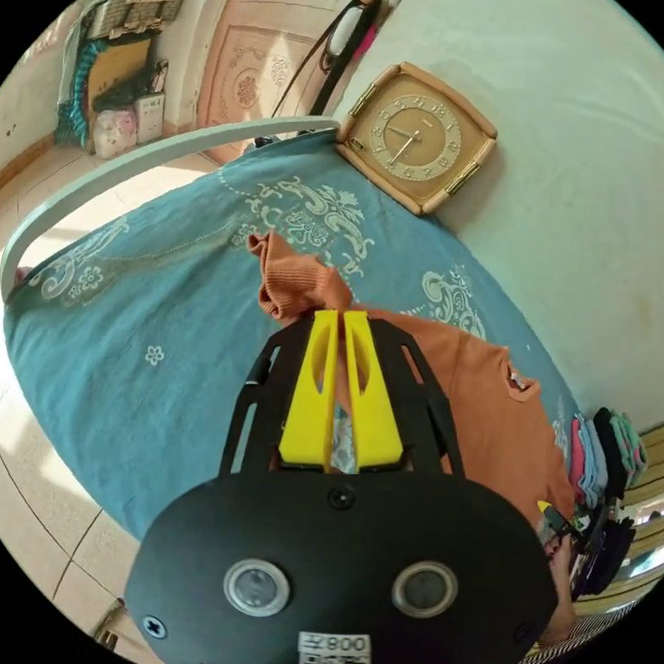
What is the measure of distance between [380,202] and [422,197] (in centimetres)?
21.3

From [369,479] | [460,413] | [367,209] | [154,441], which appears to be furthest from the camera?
[367,209]

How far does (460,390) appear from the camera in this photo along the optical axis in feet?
1.852

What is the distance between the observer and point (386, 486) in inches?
2.01

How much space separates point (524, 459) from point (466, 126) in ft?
4.012

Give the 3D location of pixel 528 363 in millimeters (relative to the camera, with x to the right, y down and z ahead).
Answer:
(891, 155, 829)

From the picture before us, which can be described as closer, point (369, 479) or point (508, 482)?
point (369, 479)

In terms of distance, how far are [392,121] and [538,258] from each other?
0.885 m

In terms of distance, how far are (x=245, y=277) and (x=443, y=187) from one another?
2.726 feet

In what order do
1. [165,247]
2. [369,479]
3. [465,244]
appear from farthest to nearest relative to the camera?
[465,244]
[165,247]
[369,479]

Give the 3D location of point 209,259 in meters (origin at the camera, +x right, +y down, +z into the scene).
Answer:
(-0.246, -0.142, 0.418)

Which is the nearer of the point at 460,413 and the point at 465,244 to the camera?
the point at 460,413

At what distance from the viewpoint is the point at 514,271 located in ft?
2.949

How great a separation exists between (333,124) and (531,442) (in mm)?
1452

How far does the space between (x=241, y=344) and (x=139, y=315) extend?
193 millimetres

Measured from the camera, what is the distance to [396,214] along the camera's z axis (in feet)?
2.597

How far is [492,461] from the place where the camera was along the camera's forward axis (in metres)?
0.511

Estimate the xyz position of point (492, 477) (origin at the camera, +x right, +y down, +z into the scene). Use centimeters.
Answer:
(44.5, 41.7, 48.6)

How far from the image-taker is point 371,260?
0.630 meters

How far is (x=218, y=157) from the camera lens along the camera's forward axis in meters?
1.422

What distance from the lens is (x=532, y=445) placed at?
61.5 centimetres

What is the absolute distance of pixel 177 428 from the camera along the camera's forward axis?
301mm

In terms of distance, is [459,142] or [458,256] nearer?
[459,142]
